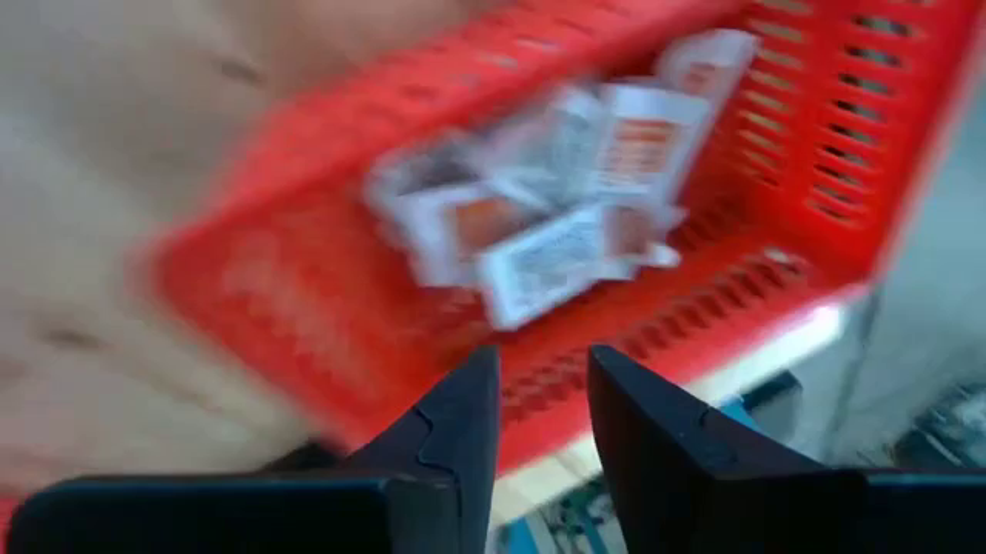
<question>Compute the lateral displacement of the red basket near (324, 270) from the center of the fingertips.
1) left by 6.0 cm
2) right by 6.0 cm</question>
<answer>1)</answer>
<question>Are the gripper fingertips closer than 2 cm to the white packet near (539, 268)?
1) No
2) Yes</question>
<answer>1)</answer>
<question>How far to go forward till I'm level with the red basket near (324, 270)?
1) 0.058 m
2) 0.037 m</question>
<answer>2)</answer>
